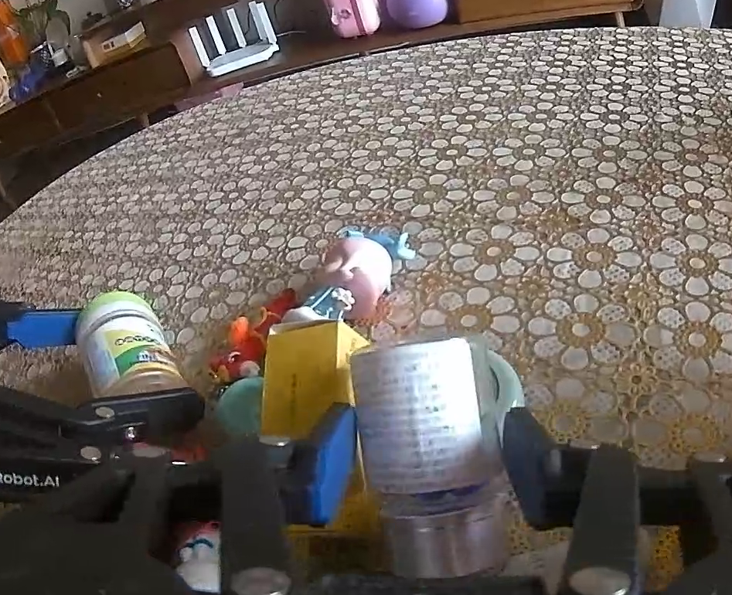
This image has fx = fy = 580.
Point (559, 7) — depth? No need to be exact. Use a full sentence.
The z-distance from the camera to point (559, 7) is 53 in.
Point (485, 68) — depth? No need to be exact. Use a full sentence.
The z-distance from the camera to point (485, 68) is 17 in.
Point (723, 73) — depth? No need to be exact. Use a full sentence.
The z-distance from the camera to point (723, 73) is 14 in.
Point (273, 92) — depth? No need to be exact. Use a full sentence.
The z-distance from the camera to point (273, 92) is 20 in.
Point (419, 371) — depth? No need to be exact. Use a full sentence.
The z-distance from the camera to point (419, 371) is 5 in.
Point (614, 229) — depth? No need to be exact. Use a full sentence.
The z-distance from the camera to point (614, 229) is 10 in.
